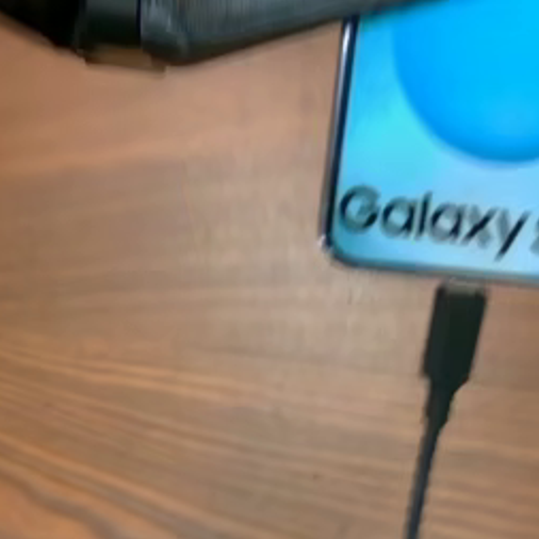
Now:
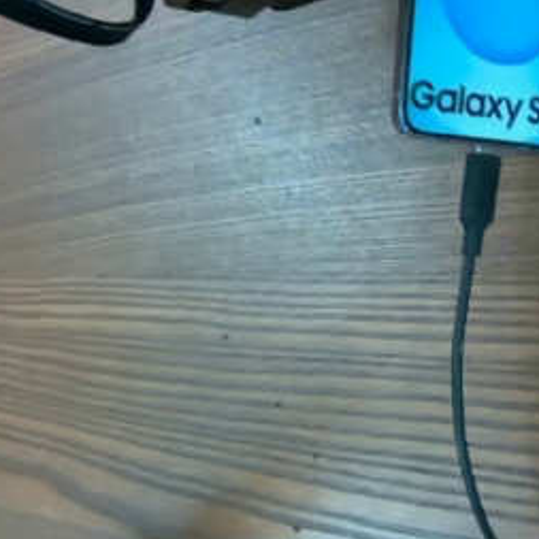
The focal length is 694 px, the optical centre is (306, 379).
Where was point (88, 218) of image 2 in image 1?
[171, 294]
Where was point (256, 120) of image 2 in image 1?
hidden
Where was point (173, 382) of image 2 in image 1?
[223, 445]
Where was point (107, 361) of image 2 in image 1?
[165, 420]
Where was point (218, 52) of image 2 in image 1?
[308, 175]
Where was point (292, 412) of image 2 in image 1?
[328, 484]
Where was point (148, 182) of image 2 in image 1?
[230, 271]
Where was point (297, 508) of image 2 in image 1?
out of view
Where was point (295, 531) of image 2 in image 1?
out of view
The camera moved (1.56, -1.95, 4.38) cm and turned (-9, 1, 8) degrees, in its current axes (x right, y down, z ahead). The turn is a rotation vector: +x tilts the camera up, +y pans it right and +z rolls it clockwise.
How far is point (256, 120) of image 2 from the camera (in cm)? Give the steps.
In image 1: hidden, so can't triangulate
Depth ≈ 31.1 cm
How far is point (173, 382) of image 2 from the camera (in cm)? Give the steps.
In image 1: (223, 445)
Lens distortion: small
With the camera's turn undone = (223, 445) rotated by (9, -1, -8) degrees = (213, 348)
Shift in x = 213 - 173 = 40 px
Pixels from centre = 213 - 306 = -93 px
Depth = (focal length × move right - pixels from centre × move ahead) / shift = (694 × 1.56 - (-93) × 4.38) / 40 = (1082.64 - (-407.34)) / 40 = 1489.98 / 40 = 37.2 cm
